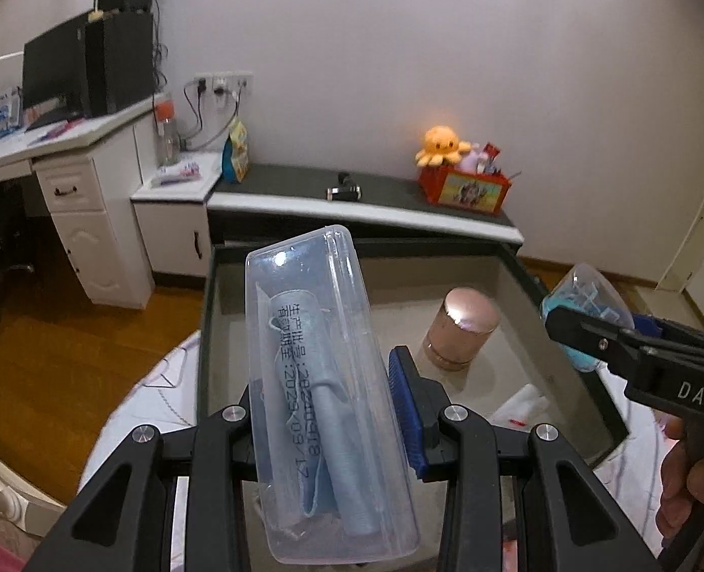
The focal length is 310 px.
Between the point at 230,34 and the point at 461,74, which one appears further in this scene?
the point at 461,74

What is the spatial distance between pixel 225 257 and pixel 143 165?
1019mm

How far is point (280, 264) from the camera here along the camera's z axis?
11.1cm

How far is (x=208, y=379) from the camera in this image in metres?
0.163

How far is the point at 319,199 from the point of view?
1.014 meters

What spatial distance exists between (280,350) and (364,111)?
1.207 m

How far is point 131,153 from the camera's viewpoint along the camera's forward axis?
79.1 cm

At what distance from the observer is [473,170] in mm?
1065

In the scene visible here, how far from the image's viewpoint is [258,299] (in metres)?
0.103

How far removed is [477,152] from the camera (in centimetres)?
104.6

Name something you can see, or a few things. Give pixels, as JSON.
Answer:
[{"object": "clear case", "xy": [329, 387]}]

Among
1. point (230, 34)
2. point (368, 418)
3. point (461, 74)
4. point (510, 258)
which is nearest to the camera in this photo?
point (368, 418)

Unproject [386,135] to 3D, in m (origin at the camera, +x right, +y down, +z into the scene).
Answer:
(0.143, -0.603, 1.146)

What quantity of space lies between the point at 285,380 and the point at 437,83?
4.174ft

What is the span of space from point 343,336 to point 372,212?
962 millimetres

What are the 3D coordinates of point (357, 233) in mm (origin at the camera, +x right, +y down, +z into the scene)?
(19, -172, 1016)

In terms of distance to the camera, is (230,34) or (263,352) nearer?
(263,352)

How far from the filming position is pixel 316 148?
1.167 meters
